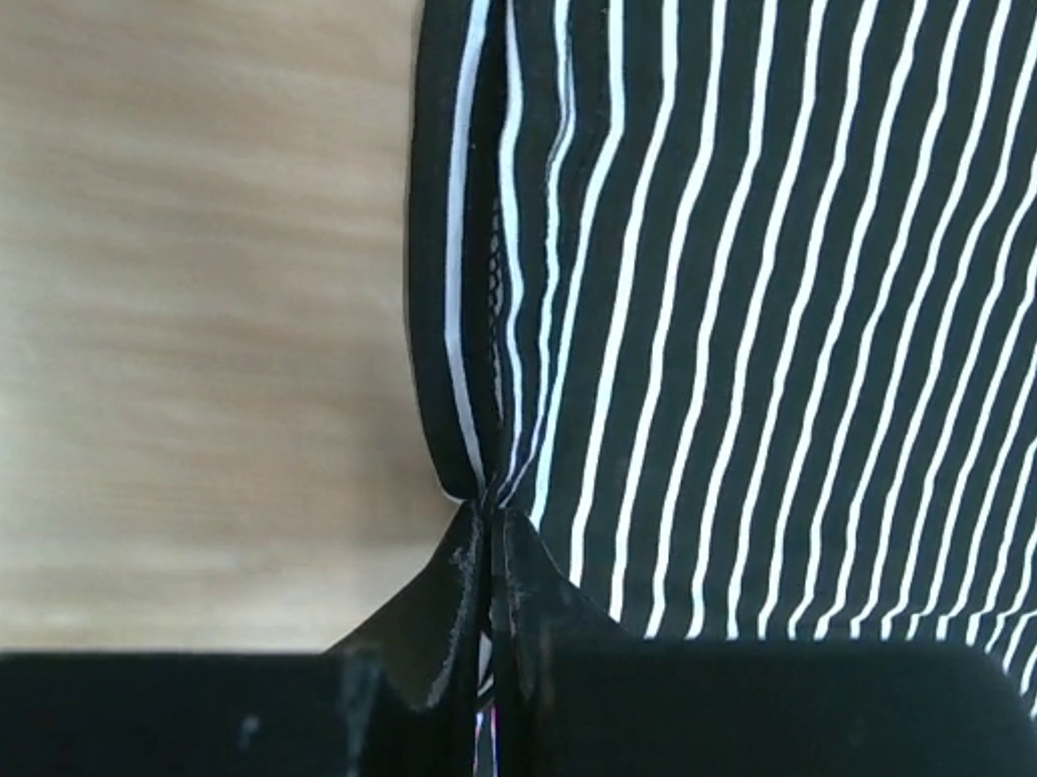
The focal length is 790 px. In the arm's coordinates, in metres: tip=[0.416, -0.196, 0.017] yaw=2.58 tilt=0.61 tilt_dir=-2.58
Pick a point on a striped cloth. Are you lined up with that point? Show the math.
Striped cloth: at (782, 212)
Where the gripper would land if lowered straight down: (483, 507)
Offset right in the picture ≈ 0.061 m
Offset up in the picture ≈ 0.055 m
Picture right, in the arm's axes = (cos(yaw), sin(yaw)) = (cos(2.58), sin(2.58)) = (-0.846, 0.533)
Picture up, in the arm's axes = (-sin(yaw), cos(yaw)) = (-0.533, -0.846)
Move = offset right × picture right + offset up × picture up = 0.061 × (-0.846, 0.533) + 0.055 × (-0.533, -0.846) = (-0.081, -0.014) m
New position = tip + move = (0.416, -0.196) + (-0.081, -0.014) = (0.335, -0.210) m
Length of the move = √((-0.081)² + (-0.014)²) = 0.082 m
Lined up (within 0.02 m)? 0.082 ≥ 0.02, so no
